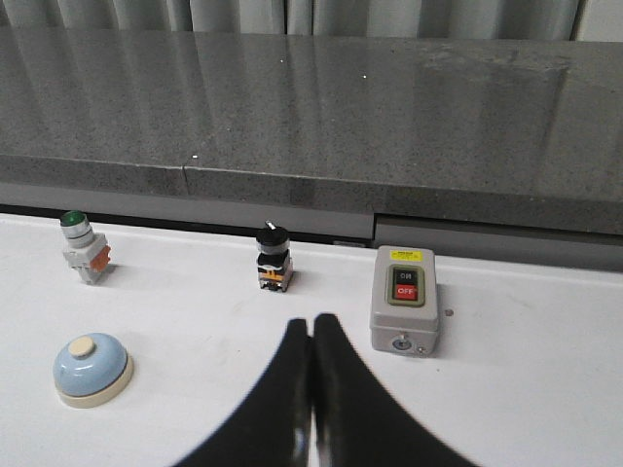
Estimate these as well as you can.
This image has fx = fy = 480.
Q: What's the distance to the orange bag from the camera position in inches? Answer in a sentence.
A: This photo doesn't show any orange bag.
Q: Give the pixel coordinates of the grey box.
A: (405,314)
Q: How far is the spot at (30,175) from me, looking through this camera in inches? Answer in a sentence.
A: The photo places the spot at (30,175) at a depth of 23.0in.
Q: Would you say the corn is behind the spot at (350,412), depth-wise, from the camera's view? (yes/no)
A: No corn in view, so I can't say.
